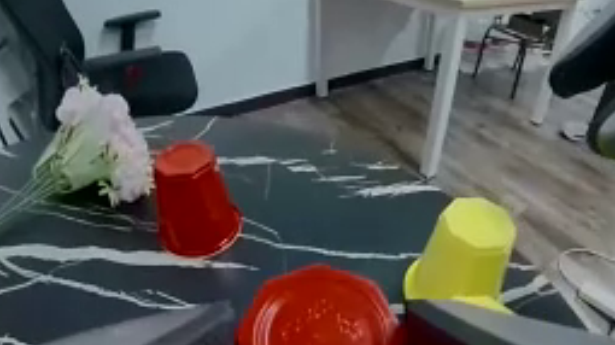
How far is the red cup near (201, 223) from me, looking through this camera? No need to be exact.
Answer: About 28 cm.
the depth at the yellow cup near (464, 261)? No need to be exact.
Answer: About 21 cm.
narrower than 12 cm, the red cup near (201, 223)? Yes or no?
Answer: Yes.
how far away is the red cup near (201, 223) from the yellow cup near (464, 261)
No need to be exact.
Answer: About 20 cm.
